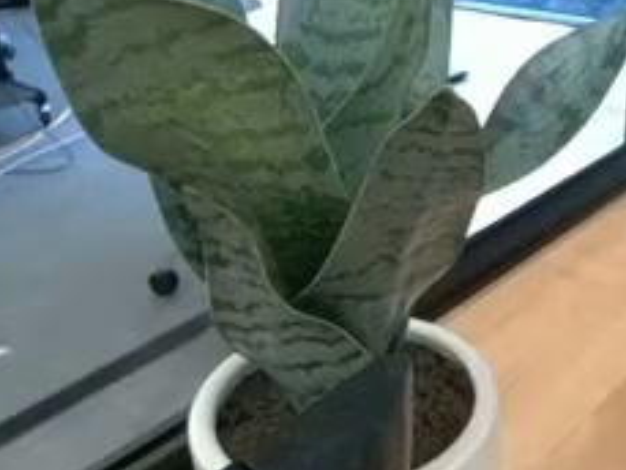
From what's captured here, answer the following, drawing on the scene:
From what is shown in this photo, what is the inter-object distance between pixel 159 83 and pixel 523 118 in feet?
0.291

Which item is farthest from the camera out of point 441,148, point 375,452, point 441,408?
point 441,408

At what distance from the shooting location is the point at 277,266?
0.221 m

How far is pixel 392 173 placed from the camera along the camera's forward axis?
0.603ft

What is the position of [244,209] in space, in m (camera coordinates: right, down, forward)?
(-0.015, -0.006, 0.208)

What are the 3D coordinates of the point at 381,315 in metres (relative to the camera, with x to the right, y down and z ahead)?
(0.018, 0.021, 0.231)

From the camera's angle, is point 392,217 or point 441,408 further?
point 441,408

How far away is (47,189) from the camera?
8.921 feet

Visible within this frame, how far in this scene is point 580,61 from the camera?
20.6cm

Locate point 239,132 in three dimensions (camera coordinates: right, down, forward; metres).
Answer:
(-0.015, -0.021, 0.190)

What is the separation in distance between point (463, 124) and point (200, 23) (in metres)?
0.053

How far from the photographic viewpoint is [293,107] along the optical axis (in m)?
0.185

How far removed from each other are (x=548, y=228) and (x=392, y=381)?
16.15 inches

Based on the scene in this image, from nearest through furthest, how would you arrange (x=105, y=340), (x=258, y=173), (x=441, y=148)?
(x=441, y=148) → (x=258, y=173) → (x=105, y=340)

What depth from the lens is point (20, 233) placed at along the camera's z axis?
8.098ft

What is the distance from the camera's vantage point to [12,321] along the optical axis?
208.0 cm

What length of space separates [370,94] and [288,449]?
0.139m

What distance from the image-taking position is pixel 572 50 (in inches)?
8.23

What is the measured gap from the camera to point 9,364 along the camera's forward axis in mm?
1923

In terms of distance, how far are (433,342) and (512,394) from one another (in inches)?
3.91

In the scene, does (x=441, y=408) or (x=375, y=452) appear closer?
(x=375, y=452)

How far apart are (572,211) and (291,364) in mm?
305

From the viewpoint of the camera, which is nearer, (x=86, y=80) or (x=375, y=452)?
(x=375, y=452)
